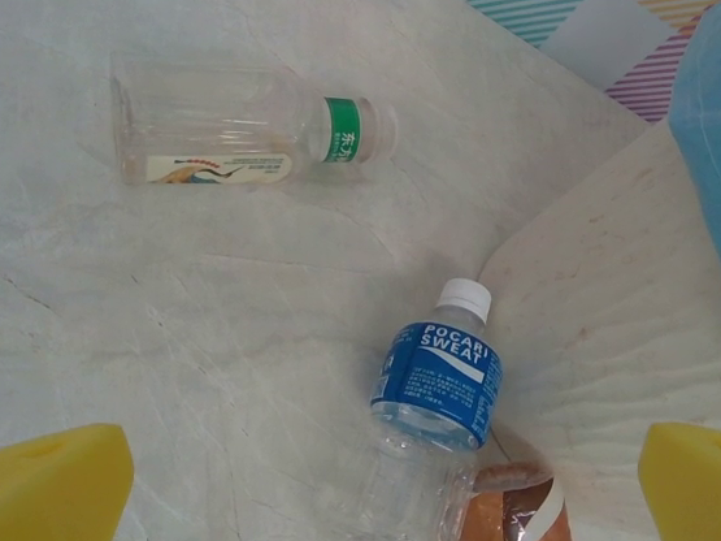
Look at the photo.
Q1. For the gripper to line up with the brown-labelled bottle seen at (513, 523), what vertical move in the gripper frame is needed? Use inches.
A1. 5.9 inches down

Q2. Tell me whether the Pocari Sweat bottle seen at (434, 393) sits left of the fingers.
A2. nope

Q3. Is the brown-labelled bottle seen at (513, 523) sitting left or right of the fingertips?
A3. right

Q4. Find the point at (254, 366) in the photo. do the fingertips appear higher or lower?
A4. lower

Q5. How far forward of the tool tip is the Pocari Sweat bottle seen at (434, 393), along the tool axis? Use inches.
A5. roughly 5.0 inches

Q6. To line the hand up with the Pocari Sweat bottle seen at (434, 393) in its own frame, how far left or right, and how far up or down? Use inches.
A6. 1.0 inches right, 3.8 inches down

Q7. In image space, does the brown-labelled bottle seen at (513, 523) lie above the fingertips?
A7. nope

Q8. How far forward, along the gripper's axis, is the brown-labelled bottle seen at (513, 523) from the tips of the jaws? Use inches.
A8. roughly 3.8 inches

